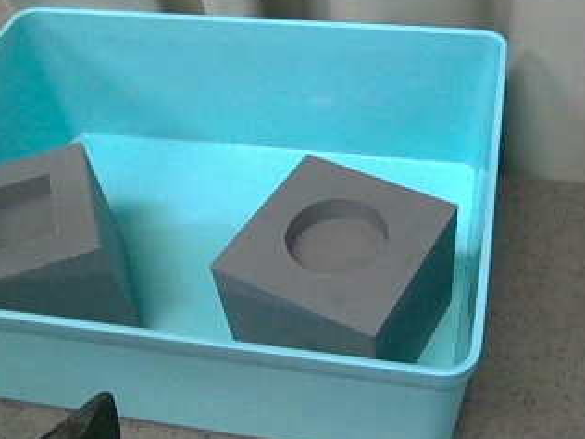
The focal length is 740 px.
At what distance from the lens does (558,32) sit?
412mm

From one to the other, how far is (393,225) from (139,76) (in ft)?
0.800

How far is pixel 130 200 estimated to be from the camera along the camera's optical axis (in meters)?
0.512

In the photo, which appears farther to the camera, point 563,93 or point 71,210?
point 563,93

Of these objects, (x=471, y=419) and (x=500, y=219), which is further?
(x=500, y=219)

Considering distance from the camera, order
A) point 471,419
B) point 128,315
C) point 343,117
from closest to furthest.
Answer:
point 471,419 → point 128,315 → point 343,117

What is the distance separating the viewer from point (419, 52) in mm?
448

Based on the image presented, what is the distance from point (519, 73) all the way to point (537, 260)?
11.6 cm

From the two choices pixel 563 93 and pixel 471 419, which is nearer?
pixel 471 419

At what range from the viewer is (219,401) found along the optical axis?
13.55 inches

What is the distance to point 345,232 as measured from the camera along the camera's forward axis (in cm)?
37.1

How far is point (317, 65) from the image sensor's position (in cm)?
47.4

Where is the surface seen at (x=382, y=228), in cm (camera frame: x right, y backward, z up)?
(4.5, -36.5, -0.5)

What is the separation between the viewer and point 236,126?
52.7cm

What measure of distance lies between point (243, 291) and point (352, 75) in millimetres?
185

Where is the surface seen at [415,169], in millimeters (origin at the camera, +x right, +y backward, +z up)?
(84, -501, 34)

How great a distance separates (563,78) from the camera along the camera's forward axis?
43.0 centimetres

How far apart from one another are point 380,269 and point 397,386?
2.53 inches

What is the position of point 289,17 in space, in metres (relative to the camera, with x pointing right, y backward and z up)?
(-0.001, -0.501, 0.135)

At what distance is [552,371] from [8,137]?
0.371 meters

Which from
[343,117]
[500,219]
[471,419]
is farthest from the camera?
[343,117]

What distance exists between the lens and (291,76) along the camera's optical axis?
1.594 feet

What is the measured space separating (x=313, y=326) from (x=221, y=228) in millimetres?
162
